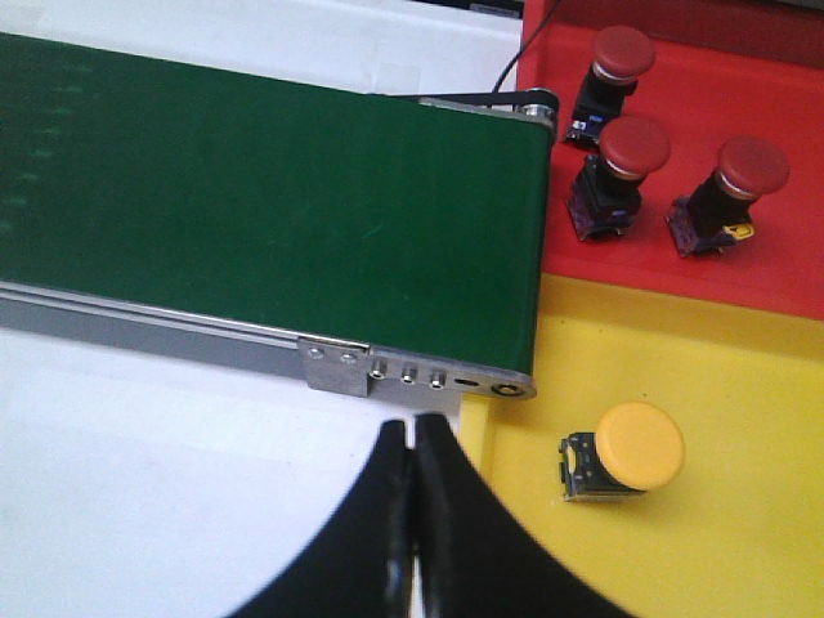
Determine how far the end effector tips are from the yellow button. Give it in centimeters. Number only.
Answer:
18.4
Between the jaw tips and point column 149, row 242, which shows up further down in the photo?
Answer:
the jaw tips
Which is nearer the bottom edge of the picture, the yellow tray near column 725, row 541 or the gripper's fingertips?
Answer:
the yellow tray near column 725, row 541
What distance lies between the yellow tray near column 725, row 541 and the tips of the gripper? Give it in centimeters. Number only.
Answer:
28.1
